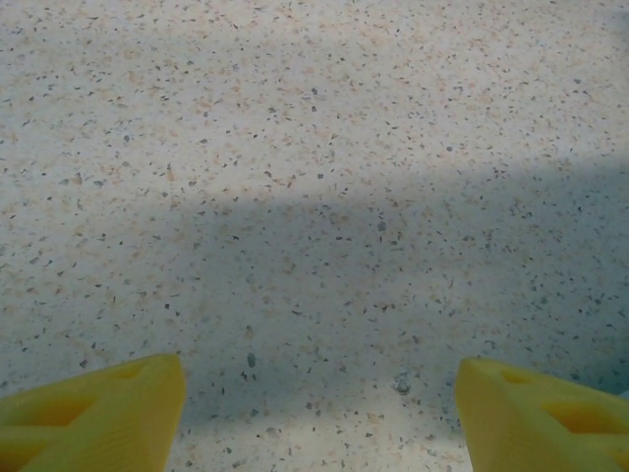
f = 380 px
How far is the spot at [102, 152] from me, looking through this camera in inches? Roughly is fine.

7 inches.

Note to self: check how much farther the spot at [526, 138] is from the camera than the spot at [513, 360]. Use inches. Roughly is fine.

2 inches.

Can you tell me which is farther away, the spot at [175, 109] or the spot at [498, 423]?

The spot at [175, 109].

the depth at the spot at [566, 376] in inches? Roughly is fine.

7 inches.

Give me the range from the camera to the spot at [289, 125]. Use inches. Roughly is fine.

8 inches.

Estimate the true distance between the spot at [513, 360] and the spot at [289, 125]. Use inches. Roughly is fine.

6 inches.

